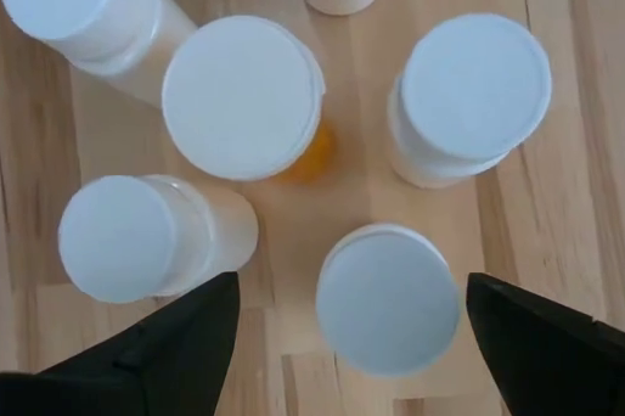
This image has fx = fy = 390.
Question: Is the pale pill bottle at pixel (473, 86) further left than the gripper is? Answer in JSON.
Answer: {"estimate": false}

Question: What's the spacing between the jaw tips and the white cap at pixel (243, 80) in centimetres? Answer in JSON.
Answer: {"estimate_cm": 6.4}

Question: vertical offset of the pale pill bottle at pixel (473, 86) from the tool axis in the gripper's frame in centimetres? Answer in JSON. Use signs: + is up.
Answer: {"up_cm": 5.3}

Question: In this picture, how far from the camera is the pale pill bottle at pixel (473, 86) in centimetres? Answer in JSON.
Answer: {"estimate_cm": 9.3}

